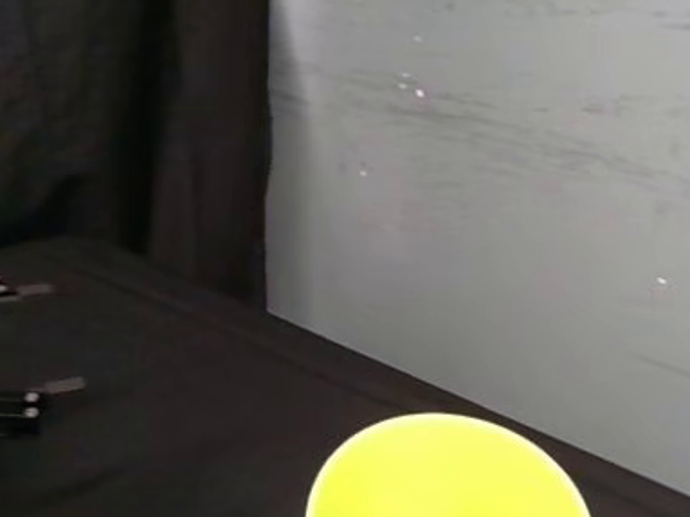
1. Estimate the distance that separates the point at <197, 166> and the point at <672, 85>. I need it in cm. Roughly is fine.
approx. 56 cm
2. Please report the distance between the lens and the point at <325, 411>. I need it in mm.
approx. 536 mm
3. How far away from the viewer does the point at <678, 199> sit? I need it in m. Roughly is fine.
approx. 0.65 m
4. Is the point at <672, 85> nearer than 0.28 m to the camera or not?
no
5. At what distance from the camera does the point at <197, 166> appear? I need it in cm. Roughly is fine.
approx. 92 cm
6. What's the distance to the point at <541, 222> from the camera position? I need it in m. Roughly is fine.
approx. 0.76 m
